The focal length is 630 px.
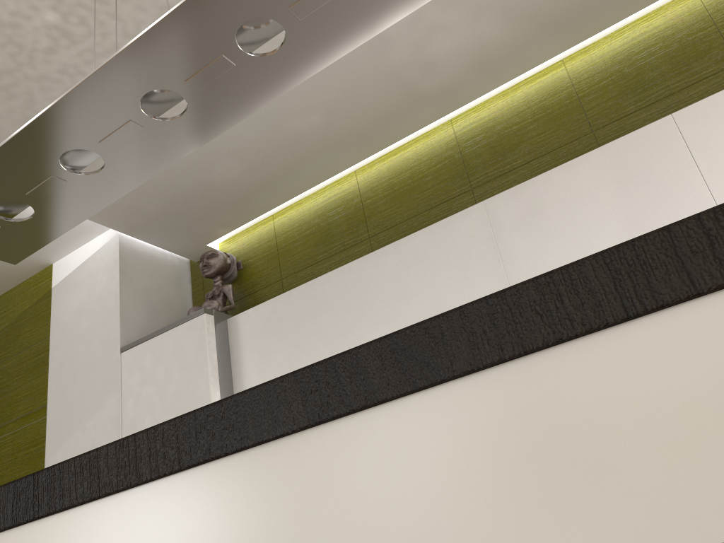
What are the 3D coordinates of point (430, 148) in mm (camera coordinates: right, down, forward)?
(311, -553, 2828)

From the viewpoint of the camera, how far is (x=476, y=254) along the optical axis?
2.18m

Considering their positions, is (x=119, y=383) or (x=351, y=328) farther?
(x=119, y=383)

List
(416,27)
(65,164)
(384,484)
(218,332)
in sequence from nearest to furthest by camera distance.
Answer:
(384,484) < (65,164) < (416,27) < (218,332)

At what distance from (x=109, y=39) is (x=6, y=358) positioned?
2.10m

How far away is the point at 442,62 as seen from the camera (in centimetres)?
243

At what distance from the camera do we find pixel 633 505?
15.6 inches

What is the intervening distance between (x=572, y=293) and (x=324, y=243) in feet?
8.49

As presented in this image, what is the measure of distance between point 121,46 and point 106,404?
5.14ft

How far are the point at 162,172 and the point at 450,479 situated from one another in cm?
251

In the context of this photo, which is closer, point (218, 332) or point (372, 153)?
point (218, 332)

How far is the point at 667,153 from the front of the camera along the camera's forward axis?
1.92 meters

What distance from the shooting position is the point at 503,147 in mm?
2629

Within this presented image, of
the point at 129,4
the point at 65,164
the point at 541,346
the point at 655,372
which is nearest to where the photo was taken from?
the point at 655,372

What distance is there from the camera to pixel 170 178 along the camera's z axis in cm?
277

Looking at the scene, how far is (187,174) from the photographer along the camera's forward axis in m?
2.77

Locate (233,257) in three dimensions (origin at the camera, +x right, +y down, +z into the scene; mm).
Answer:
(-658, -74, 3214)

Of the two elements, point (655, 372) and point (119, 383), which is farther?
point (119, 383)

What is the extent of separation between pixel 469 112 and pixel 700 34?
916mm

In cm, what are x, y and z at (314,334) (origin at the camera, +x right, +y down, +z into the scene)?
(-19, 25, 246)

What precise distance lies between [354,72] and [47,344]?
210 centimetres

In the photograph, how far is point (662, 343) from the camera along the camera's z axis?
16.2 inches

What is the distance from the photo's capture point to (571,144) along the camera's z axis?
2.46 metres
